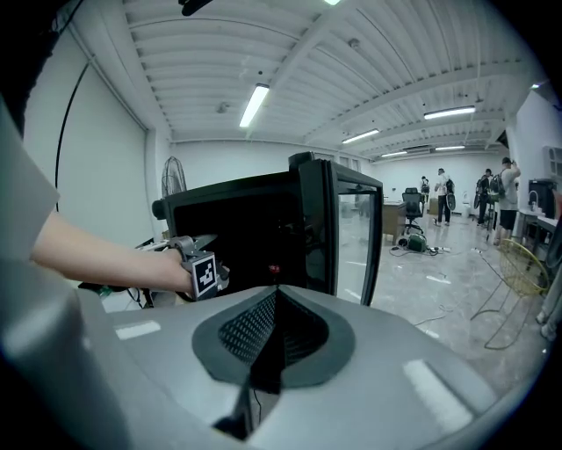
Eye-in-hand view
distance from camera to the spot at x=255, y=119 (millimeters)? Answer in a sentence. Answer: The distance between the lens and the spot at x=255, y=119 is 2716 mm.
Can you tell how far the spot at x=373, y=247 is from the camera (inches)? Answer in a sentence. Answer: The spot at x=373, y=247 sits 16.6 in from the camera.
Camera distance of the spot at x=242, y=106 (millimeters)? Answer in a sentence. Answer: The range from the camera to the spot at x=242, y=106 is 2260 mm.
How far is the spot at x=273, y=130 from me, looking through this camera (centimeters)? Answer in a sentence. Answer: From the viewpoint of this photo, the spot at x=273, y=130 is 349.6 cm away.
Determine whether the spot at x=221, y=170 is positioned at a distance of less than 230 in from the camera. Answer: Yes
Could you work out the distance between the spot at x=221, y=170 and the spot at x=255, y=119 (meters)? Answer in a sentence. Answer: The distance of the spot at x=221, y=170 from the spot at x=255, y=119 is about 1.601 m.
